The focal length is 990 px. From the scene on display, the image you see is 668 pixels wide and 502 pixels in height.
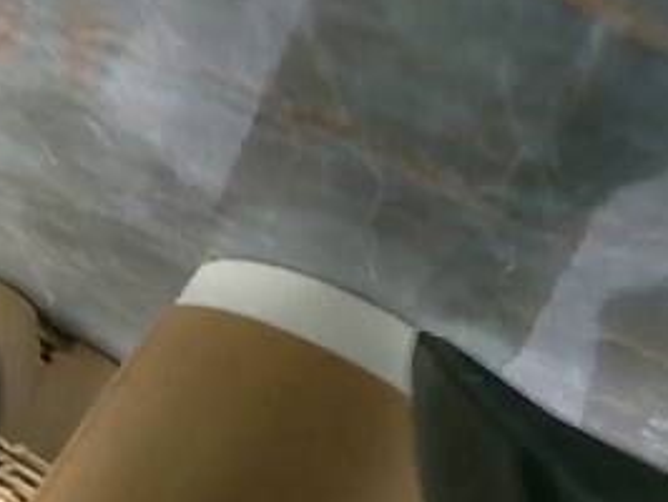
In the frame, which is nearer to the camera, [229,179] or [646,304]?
[646,304]

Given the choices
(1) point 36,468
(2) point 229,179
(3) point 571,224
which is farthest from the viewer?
(1) point 36,468

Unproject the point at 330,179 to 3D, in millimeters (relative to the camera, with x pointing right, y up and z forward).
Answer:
(-1, 10, 136)

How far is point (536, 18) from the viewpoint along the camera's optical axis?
9.0 centimetres

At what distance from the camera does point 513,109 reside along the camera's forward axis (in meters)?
0.104

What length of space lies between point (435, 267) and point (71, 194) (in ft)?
0.261

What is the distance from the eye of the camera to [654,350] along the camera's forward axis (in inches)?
5.50

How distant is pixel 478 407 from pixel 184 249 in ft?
0.290

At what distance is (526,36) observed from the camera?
0.093 metres

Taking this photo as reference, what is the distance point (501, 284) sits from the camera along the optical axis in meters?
0.142

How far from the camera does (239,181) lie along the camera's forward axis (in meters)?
0.149

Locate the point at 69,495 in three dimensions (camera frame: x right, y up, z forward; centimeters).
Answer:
(-4.2, -3.9, 15.3)

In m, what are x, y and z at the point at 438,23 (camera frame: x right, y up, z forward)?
(0.010, 0.022, 0.096)

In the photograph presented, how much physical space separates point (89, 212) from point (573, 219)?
0.107 meters

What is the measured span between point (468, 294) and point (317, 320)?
0.091ft

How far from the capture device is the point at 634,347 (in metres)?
0.142

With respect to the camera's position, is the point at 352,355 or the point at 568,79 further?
the point at 352,355

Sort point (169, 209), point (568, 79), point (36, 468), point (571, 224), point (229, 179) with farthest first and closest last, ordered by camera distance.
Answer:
1. point (36, 468)
2. point (169, 209)
3. point (229, 179)
4. point (571, 224)
5. point (568, 79)

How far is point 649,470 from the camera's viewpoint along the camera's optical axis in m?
0.097

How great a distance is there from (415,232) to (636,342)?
0.110 ft

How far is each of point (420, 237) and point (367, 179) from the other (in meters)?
0.013

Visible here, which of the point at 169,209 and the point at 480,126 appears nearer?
the point at 480,126

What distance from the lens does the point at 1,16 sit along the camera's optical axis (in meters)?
0.133
